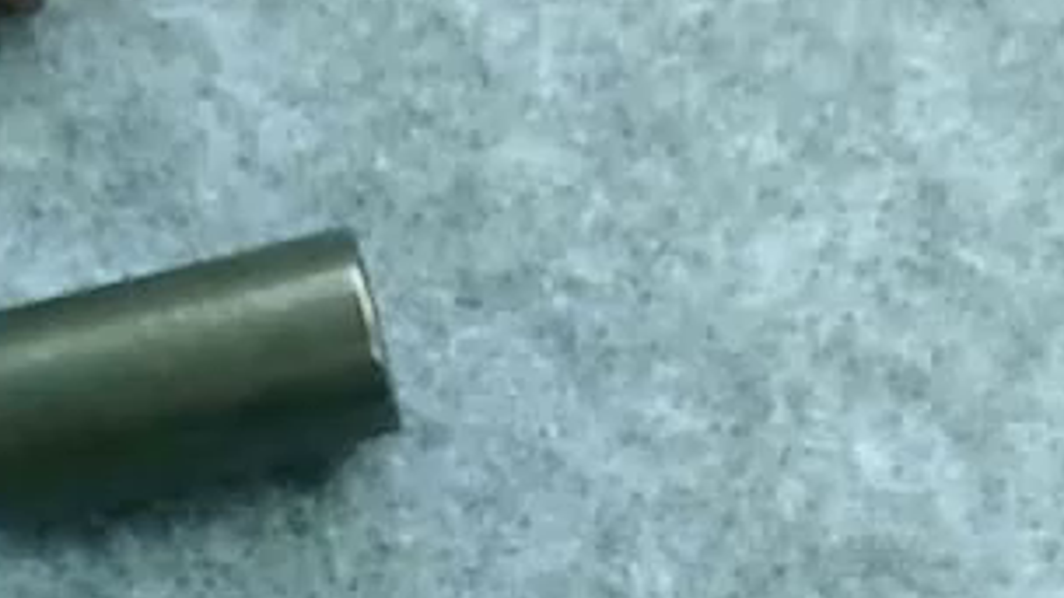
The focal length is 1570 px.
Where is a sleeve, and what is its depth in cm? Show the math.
Location: (169, 375)
Edge pixels: (140, 278), (191, 496)
Size in pixels = √((191 − 140)² + (496 − 278)²) = 224 px
Real size ≈ 1.9 cm
Depth = focal length × real size ÷ size in pixels = 1570 × 1.9 ÷ 224 = 13.3 cm
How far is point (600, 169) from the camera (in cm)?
14.6
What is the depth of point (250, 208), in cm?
14.4
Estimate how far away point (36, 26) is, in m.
0.145
